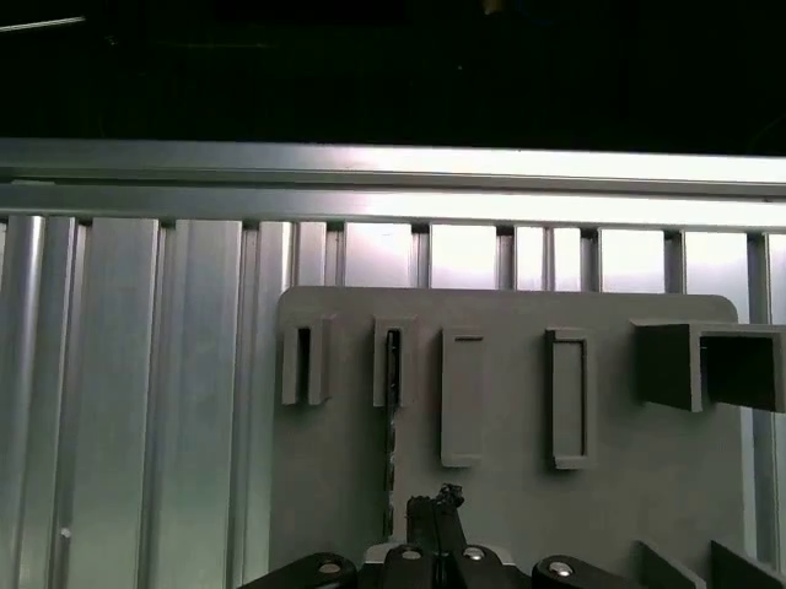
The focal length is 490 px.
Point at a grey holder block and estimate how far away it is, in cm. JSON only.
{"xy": [571, 356], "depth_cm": 20.9}
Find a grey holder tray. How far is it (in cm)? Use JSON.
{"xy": [542, 399], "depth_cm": 21.6}
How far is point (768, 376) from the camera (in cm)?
18.5
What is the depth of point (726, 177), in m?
0.23
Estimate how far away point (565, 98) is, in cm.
95.9
